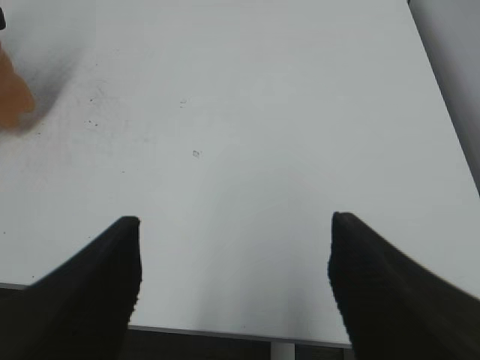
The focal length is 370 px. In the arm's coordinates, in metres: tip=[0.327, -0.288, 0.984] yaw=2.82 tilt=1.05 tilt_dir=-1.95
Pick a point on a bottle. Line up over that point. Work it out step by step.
Bottle: pixel (11, 94)
Going straight down, the gripper lands at: (207, 357)
Gap right in the picture: about -0.209 m
Gap up in the picture: about 0.237 m
Picture right, in the arm's axes = (cos(yaw), sin(yaw)) = (cos(2.82), sin(2.82)) = (-0.949, 0.316)
Picture up, in the arm's axes = (-sin(yaw), cos(yaw)) = (-0.316, -0.949)
Move = gap right * picture right + gap up * picture up = -0.209 * (-0.949, 0.316) + 0.237 * (-0.316, -0.949) = (0.123, -0.291) m
New position = tip + move = (0.327, -0.288) + (0.123, -0.291) = (0.450, -0.579) m
Distance to move = sqrt(0.123^2 + (-0.291)^2) = 0.316 m
Lined up before moving (within 0.02 m)? 0.316 >= 0.02, so no
